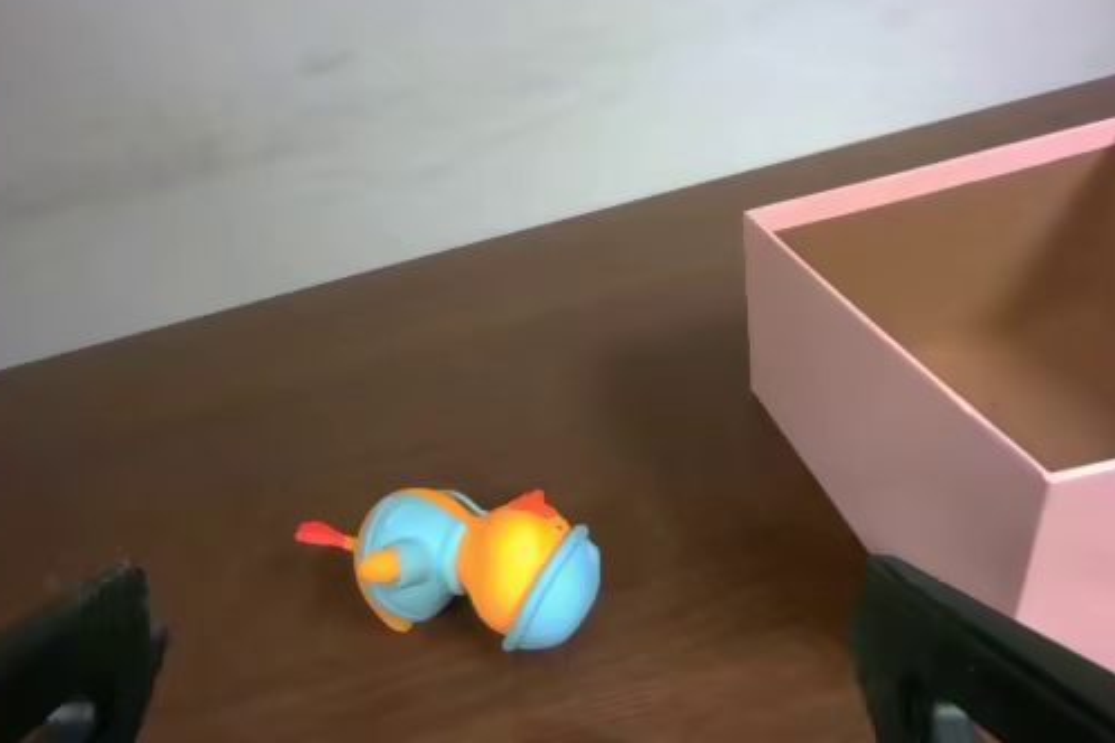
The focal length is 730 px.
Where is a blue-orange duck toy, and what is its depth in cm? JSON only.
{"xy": [442, 549], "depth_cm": 27.7}
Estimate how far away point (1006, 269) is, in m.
0.354
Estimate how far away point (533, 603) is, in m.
0.256
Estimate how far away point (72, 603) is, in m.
0.080
